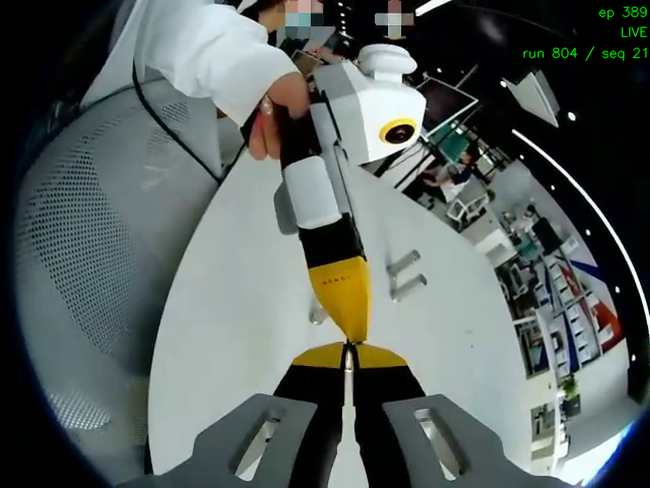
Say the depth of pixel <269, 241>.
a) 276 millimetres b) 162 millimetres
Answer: a
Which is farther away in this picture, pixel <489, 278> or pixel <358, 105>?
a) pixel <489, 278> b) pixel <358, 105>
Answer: a
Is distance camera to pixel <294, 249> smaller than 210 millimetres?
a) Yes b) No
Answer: b
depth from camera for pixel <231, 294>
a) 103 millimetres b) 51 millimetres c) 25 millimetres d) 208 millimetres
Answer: d
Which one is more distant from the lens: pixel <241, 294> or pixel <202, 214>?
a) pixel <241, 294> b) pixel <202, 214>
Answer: b
